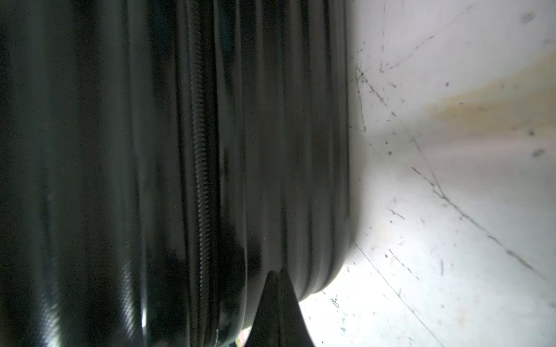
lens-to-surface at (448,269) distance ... 10.5 cm
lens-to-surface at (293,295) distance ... 7.6 cm
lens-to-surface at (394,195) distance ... 13.0 cm
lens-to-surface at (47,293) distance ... 6.4 cm
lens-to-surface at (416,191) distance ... 11.8 cm
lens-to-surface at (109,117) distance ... 6.8 cm
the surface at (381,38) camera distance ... 13.6 cm
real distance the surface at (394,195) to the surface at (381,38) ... 10.2 cm
